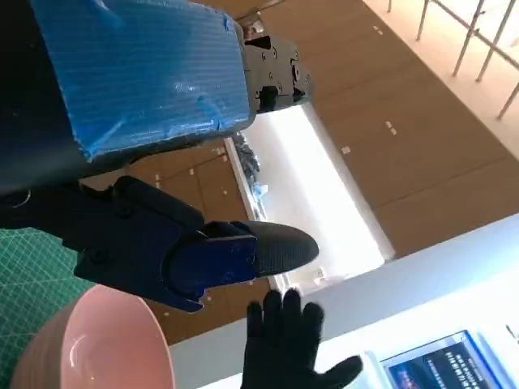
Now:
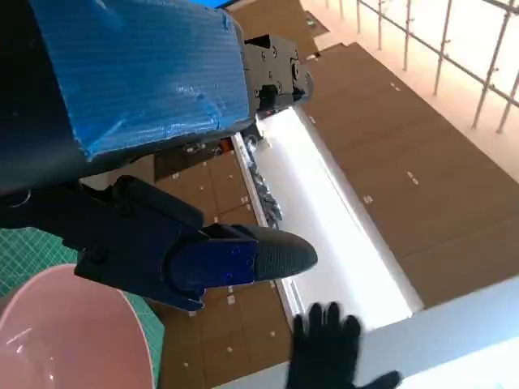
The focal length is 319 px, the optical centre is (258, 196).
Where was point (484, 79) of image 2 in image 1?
[469, 23]
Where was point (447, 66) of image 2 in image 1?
[432, 8]
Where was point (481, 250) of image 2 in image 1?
[451, 200]
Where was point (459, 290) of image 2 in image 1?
[428, 238]
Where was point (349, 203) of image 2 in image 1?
[327, 153]
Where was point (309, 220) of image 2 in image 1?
[286, 171]
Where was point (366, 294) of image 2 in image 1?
[341, 243]
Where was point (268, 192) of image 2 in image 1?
[245, 143]
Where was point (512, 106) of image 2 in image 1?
[494, 53]
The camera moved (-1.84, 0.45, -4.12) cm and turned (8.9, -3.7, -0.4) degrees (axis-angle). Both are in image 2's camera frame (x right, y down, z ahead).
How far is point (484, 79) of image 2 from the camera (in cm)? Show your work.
In image 1: (469, 23)
Lens distortion: small
Without the rotation = (469, 23) rotated by (-8.9, 3.7, 0.4) degrees = (485, 78)
Parallax in x = 485 - 484 = 1 px, too small to triangulate
Depth by eye ≈ 277.6 cm
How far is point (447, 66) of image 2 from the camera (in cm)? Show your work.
In image 1: (432, 8)
Lens distortion: small
Without the rotation = (432, 8) rotated by (-8.9, 3.7, 0.4) degrees = (446, 65)
Parallax in x = 446 - 447 = -1 px, too small to triangulate
Depth by eye ≈ 309.7 cm
